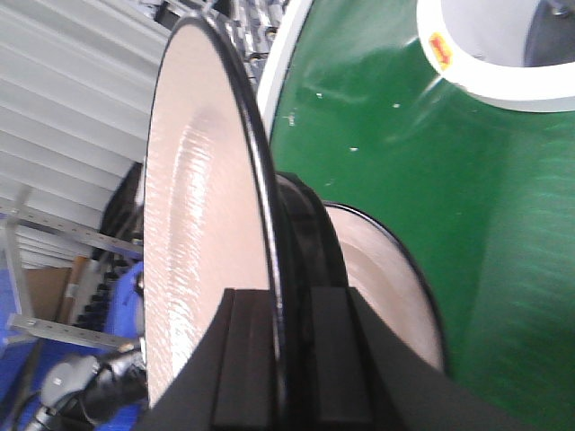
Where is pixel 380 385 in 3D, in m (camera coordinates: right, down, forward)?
(0.017, 0.033, 0.079)

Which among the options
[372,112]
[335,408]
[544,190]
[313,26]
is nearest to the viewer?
[335,408]

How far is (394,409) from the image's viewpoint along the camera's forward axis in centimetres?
7.1

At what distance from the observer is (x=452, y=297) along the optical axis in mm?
465

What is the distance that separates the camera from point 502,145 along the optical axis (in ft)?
1.568

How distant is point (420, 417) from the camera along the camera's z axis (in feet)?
0.226

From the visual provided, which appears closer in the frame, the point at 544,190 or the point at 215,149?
the point at 215,149

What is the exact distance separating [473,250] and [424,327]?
0.728 ft

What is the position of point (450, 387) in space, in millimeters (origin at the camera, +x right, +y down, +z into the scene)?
(28, 33, 78)

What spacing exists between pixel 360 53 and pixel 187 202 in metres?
0.644

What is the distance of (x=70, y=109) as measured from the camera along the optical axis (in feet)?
6.950

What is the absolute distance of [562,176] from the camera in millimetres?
411

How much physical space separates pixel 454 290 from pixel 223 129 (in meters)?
0.359

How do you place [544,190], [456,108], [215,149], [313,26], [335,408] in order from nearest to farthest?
[335,408], [215,149], [544,190], [456,108], [313,26]

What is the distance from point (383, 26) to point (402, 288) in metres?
0.656

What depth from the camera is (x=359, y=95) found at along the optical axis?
0.759 metres

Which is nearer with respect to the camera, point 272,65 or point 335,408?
point 335,408

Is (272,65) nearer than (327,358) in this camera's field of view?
No

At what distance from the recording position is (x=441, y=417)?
0.225 feet

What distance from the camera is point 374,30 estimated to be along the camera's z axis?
82.5cm

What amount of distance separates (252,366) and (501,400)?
387mm

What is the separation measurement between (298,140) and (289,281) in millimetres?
793

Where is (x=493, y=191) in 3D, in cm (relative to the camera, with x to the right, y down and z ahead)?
(21.6, -0.9, 46.7)
